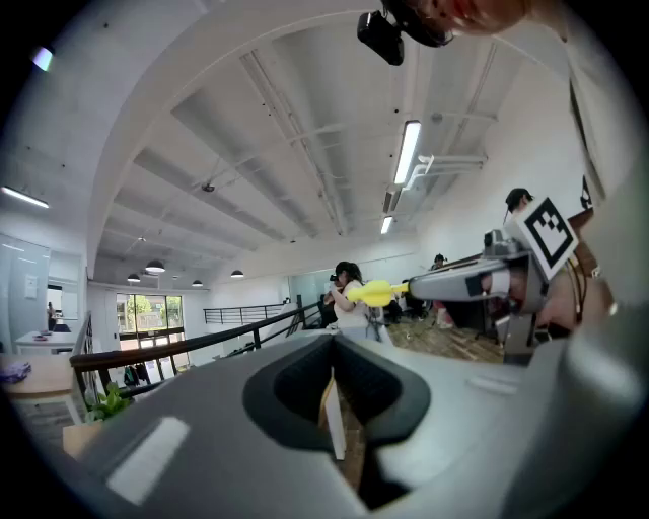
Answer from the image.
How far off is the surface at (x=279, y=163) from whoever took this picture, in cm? Roughly 267.9 cm
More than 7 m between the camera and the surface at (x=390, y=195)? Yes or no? No
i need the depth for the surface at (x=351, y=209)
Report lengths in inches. Roughly 181.1 in
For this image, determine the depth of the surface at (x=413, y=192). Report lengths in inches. Roughly 113.4 in
